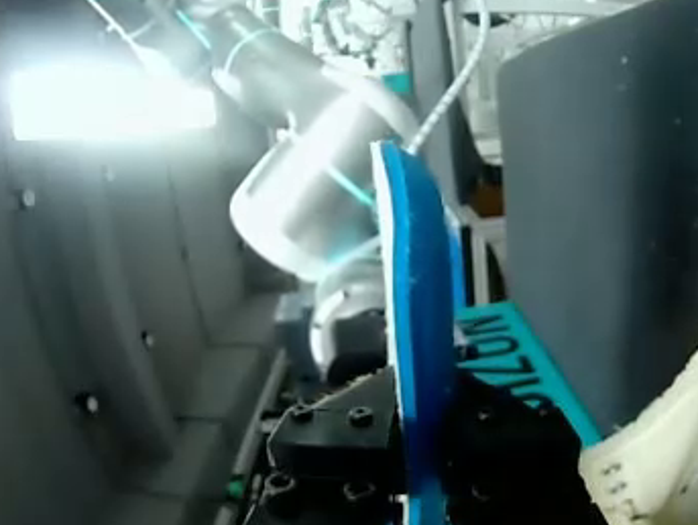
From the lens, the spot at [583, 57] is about 11.4 inches away.
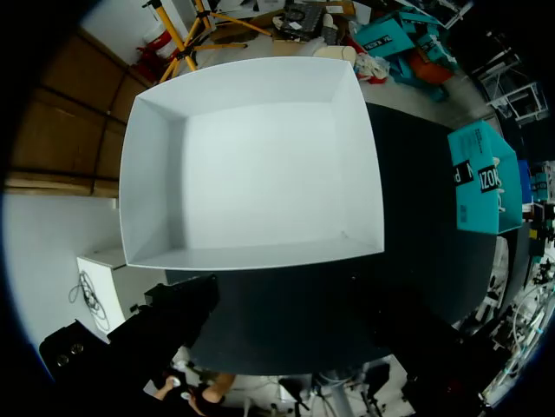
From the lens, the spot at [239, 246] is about 13.5 inches away.
